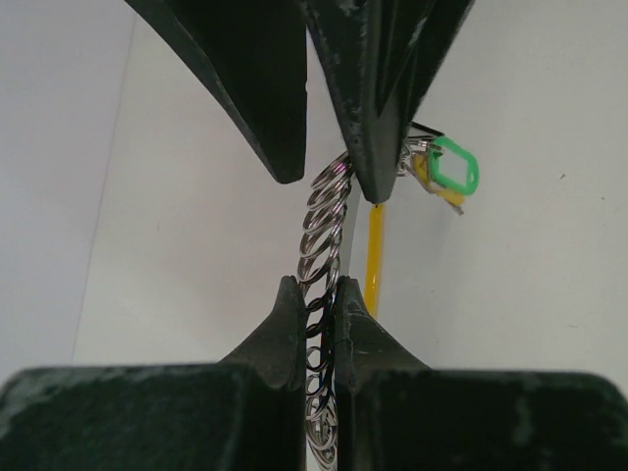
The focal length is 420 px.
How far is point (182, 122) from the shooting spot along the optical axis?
54.9 centimetres

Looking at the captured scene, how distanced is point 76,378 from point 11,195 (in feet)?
2.221

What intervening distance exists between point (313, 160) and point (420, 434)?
0.384 meters

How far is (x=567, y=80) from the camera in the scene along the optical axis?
26.8 centimetres

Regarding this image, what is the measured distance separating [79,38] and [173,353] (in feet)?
1.488

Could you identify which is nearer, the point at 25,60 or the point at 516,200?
the point at 516,200

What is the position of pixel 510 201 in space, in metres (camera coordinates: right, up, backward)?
(0.136, 0.023, -0.285)

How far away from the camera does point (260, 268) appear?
1.434 ft

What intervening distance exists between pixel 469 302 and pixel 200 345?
0.319 m

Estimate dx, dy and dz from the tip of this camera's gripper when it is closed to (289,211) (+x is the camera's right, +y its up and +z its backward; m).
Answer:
(-0.027, 0.042, -0.267)

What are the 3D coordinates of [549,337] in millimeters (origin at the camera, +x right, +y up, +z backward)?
(151, -65, -263)

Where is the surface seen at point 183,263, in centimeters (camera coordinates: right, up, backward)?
(-15.9, -3.4, -52.3)

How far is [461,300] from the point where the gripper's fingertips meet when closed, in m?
0.186

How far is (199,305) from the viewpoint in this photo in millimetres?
496

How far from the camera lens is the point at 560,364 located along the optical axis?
0.846ft

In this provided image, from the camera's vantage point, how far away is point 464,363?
0.971 ft

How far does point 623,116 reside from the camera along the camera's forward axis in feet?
0.810

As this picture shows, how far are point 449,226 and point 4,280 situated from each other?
1.993 ft

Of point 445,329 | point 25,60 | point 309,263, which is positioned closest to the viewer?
point 309,263

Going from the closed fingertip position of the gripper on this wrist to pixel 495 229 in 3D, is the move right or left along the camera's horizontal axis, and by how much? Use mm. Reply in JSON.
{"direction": "right", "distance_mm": 123}

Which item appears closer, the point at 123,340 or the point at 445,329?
the point at 445,329

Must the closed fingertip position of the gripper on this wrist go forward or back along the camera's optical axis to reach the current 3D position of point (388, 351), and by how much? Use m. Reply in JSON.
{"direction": "back", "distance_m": 0.066}

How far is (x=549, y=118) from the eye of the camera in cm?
27.3

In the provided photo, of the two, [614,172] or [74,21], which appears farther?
[74,21]

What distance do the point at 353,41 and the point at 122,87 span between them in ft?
2.181

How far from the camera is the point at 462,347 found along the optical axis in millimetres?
298

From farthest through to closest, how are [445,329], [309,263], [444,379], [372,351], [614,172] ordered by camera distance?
[445,329], [614,172], [309,263], [372,351], [444,379]
